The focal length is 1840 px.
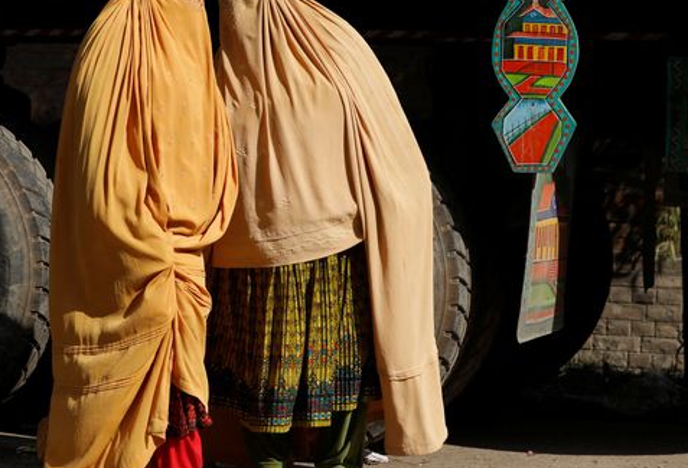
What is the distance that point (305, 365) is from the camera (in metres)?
5.59

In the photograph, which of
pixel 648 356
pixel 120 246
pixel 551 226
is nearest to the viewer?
pixel 120 246

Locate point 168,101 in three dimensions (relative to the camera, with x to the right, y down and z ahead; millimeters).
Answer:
(-500, -377, 5206)

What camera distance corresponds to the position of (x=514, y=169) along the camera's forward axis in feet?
20.5

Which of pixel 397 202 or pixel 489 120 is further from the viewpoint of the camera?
pixel 489 120

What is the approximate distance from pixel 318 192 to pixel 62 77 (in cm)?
273

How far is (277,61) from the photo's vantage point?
5573 millimetres

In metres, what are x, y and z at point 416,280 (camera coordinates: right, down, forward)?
(0.22, 0.14, 5.68)

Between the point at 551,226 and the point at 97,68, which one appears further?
the point at 551,226

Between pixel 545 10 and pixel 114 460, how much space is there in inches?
86.4

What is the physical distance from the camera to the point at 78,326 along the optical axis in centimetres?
519

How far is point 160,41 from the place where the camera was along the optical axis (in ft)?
17.3

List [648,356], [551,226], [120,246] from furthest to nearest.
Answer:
[648,356] > [551,226] > [120,246]

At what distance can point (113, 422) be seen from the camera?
5.15 m

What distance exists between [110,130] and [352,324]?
1.00 meters

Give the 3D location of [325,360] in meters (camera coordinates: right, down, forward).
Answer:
(-0.06, 0.38, 5.59)

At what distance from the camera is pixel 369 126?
560cm

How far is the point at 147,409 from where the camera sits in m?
5.13

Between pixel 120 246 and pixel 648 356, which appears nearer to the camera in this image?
pixel 120 246

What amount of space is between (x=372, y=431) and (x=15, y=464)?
1227 millimetres

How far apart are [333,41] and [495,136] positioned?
4.38 ft

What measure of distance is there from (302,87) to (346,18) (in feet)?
4.79

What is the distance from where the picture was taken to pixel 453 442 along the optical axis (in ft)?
23.6
